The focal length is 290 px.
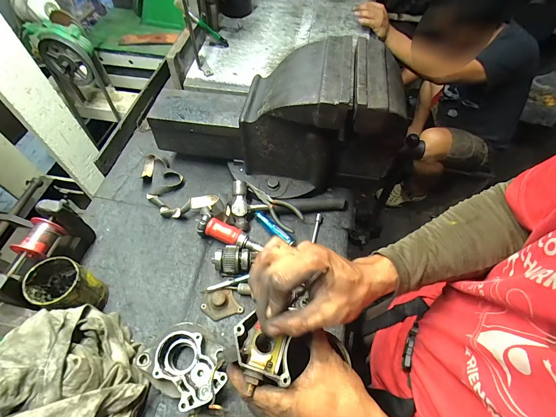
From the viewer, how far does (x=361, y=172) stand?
2.087 ft

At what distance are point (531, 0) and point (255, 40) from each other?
5.732 ft

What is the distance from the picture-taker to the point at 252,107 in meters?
0.554

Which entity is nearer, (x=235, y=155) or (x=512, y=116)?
(x=235, y=155)

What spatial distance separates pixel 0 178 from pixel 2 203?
37.8 cm

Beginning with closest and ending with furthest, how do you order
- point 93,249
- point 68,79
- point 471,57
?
point 93,249 < point 68,79 < point 471,57

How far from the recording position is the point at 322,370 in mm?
304

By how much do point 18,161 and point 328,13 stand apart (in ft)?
4.006

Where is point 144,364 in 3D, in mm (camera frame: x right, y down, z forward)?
(-212, 247, 457)

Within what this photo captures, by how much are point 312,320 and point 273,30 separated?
1.085 meters

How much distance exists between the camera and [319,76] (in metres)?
0.487

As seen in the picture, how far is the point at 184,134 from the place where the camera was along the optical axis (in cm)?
62.5

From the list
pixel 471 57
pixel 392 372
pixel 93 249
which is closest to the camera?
pixel 392 372

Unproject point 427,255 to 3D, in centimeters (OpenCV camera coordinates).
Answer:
(16.9, 5.3, 32.4)

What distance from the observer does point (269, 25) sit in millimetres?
1073

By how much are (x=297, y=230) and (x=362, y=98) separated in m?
0.294

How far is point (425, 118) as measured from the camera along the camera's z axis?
1.681 metres

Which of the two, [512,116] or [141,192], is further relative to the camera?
[512,116]

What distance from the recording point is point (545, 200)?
0.284m

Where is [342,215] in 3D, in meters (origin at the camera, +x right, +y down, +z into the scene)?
(0.144, 0.016, 0.646)

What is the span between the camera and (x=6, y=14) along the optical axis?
1.147 metres

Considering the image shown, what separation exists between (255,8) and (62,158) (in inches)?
35.97

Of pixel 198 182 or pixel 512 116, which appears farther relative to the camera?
pixel 512 116
